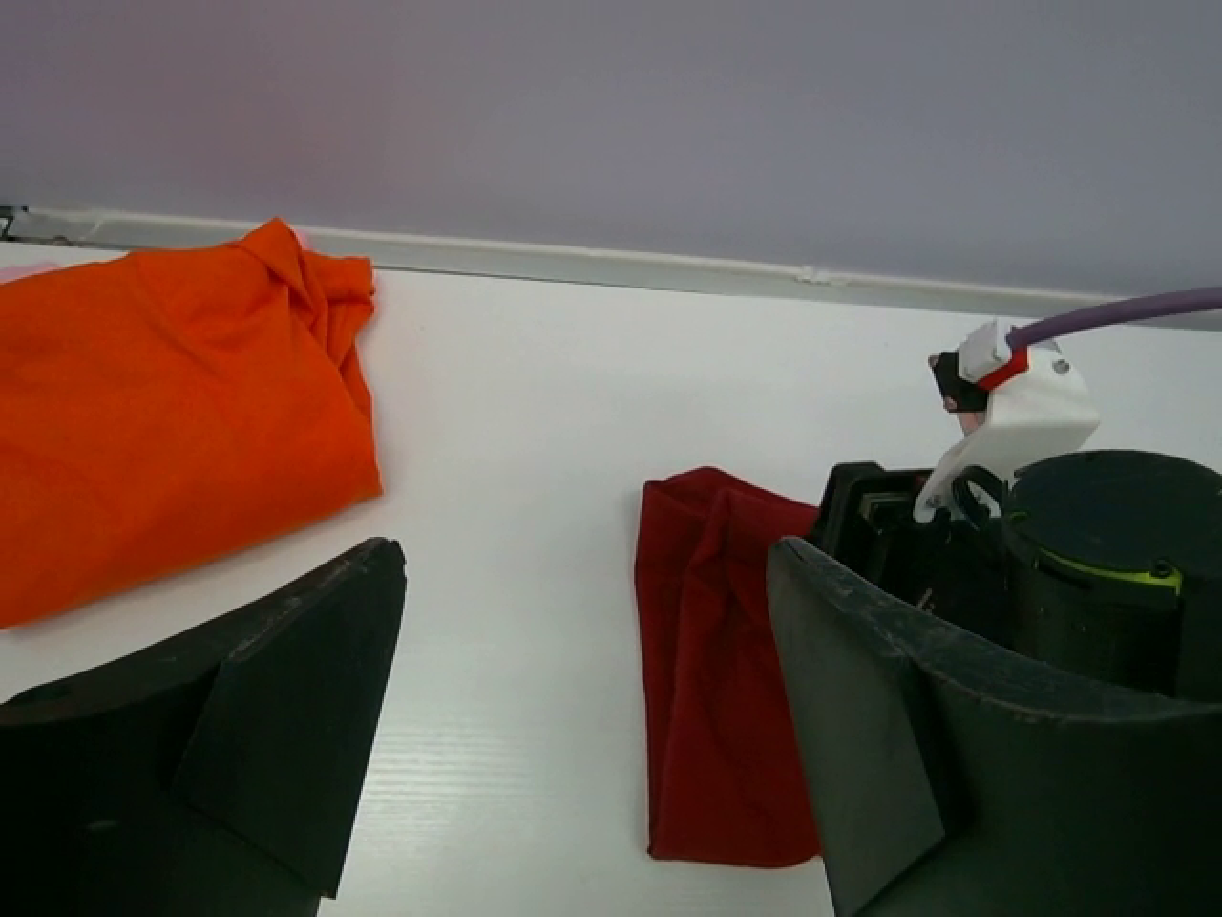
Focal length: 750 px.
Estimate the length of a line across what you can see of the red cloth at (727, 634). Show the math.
Real size ≈ 22.4 cm
Opposite edges: (725, 474), (730, 862)
Size in pixels = √((730 − 725)² + (862 − 474)²) = 388 px
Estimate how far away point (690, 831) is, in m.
0.39
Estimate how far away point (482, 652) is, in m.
0.43
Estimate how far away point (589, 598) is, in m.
0.46
